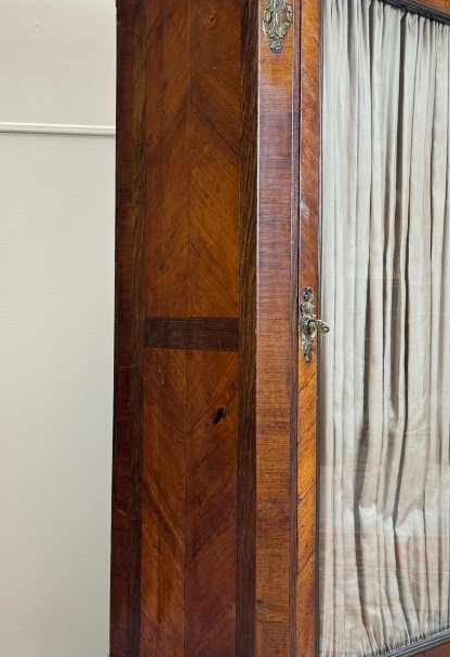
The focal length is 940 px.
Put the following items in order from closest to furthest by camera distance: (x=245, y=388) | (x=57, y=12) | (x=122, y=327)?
(x=245, y=388)
(x=122, y=327)
(x=57, y=12)

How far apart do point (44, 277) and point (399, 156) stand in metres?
1.16

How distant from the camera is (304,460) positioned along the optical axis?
185 cm

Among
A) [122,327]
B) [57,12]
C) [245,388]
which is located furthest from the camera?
[57,12]

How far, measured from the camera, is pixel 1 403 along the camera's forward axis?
275 centimetres

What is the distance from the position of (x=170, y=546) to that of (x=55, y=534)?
83 cm

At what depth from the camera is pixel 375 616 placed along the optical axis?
2.02 meters

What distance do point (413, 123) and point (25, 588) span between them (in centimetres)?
171

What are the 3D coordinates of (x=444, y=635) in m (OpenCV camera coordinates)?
(0.51, 0.71, 2.15)

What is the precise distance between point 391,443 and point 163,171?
0.78 metres

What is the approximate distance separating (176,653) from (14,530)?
90 centimetres

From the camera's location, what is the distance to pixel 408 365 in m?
2.08

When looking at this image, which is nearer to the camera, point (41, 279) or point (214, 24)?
point (214, 24)

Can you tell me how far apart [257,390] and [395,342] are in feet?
1.37

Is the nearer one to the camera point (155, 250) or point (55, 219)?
point (155, 250)

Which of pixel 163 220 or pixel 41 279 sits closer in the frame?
pixel 163 220

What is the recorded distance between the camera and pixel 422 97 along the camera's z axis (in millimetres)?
2089

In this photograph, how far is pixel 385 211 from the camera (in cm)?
203

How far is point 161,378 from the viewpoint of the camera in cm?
207

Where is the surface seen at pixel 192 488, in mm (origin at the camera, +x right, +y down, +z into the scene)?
(-67, 335, 1981)

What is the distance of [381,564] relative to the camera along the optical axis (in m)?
2.04

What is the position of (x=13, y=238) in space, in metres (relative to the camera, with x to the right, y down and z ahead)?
(-0.60, -0.26, 2.73)

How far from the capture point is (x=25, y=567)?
2769 millimetres
